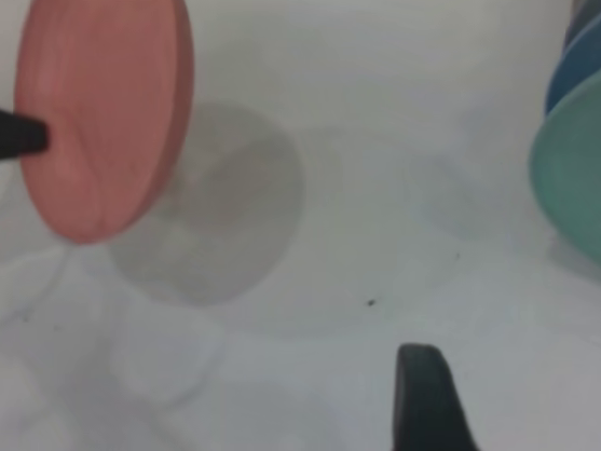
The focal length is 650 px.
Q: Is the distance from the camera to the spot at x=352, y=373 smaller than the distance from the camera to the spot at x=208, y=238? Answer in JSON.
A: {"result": true}
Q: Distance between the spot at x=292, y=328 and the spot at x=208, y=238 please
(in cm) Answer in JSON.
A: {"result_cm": 11.4}
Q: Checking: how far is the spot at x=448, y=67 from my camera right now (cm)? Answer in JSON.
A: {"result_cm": 53.7}
